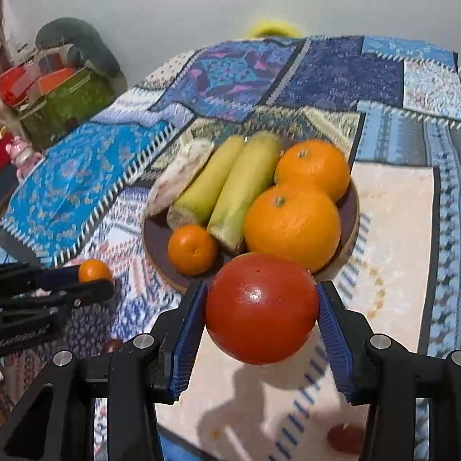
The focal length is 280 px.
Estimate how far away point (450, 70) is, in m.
0.357
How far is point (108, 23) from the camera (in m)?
1.093
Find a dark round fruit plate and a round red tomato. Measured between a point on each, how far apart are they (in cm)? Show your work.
Dark round fruit plate: at (157, 233), depth ≈ 24.3 cm
Round red tomato: at (263, 305), depth ≈ 9.7 cm
Offset across the image ≈ 9.5 cm
Depth offset = 24.3 - 9.7 = 14.6 cm
Total distance = √(offset across the image² + depth offset²) = √(9.5² + 14.6²) = 17.4 cm
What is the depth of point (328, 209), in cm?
17.6
